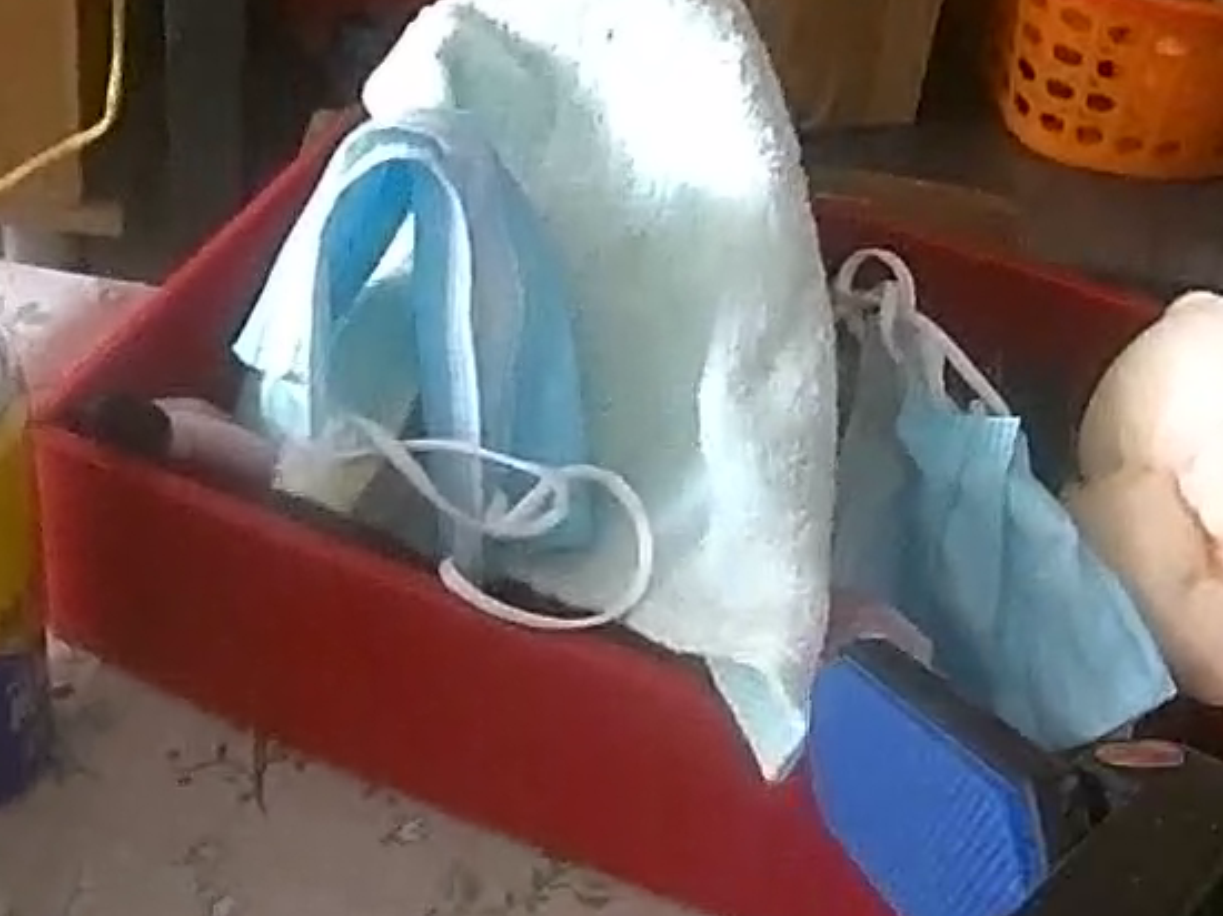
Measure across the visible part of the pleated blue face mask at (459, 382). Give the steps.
True size ≈ 6.4 cm
Opposite edges: (283, 445), (574, 342)
Size in the image = √((574 - 283)² + (445 - 342)²) = 309 px
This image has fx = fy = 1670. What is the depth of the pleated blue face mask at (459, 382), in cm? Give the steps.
Depth = focal length × true size / size in the image = 1670 × 6.4 / 309 = 34.6 cm
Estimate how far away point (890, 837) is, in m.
0.122
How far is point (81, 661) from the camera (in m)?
0.390
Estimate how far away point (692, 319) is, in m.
0.346
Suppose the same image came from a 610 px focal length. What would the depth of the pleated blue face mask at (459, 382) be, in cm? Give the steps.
Depth = focal length × true size / size in the image = 610 × 6.4 / 309 = 12.6 cm
